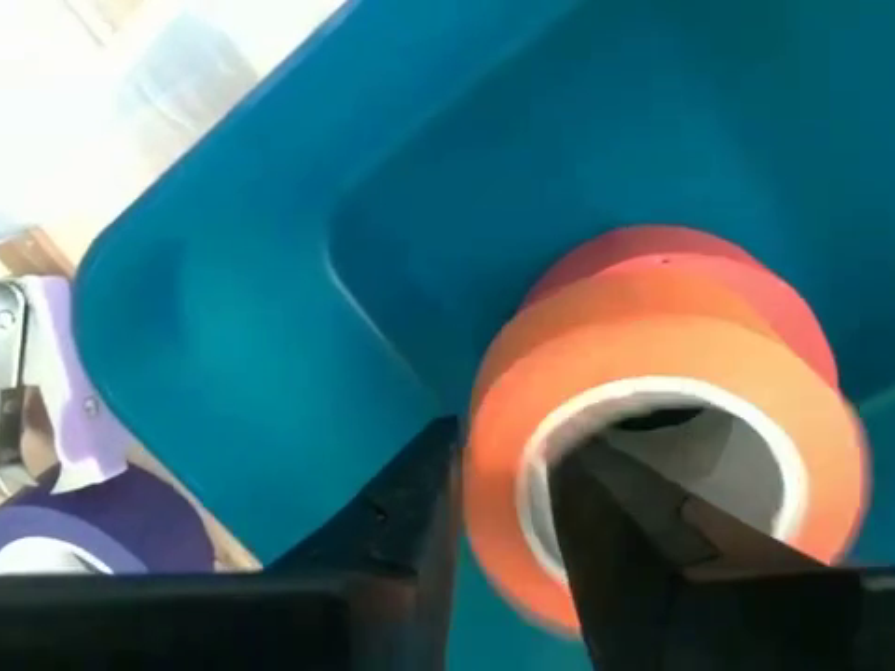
To bring the tool in line with the orange-red tape roll at <664, 403>, nudge it right.
The off-center distance of the teal bin at <275, 243> from the gripper centerline is 4.8 cm to the left.
Looking down the gripper's axis, the fingertips are behind the teal bin at <275, 243> by 2.7 cm.
Measured in the wrist cam image, the orange-red tape roll at <664, 403>'s vertical distance from the end effector's aim line is 1.6 cm up.
In end-effector coordinates, the vertical delta from the gripper's pointing axis to the teal bin at <275, 243> is 3.0 cm up.
